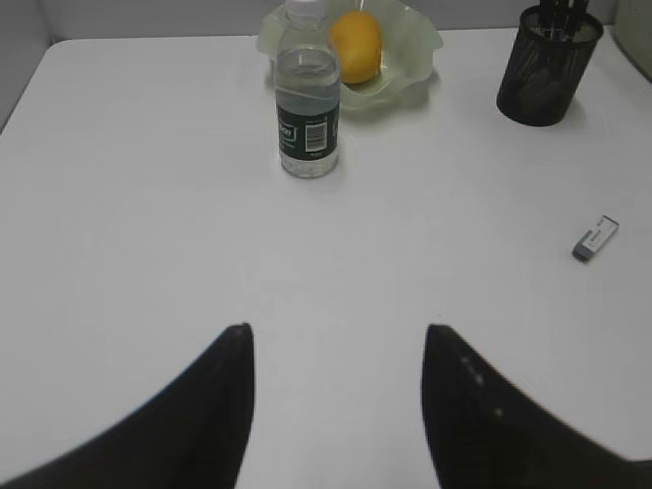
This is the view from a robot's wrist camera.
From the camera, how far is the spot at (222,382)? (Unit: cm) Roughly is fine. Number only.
9
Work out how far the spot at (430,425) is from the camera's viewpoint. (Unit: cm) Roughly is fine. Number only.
11
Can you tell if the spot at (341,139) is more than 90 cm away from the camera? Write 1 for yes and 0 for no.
0
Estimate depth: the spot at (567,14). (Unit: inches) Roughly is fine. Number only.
21
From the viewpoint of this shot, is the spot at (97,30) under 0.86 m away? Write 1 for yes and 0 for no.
1
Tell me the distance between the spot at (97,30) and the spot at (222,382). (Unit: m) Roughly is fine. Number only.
0.70
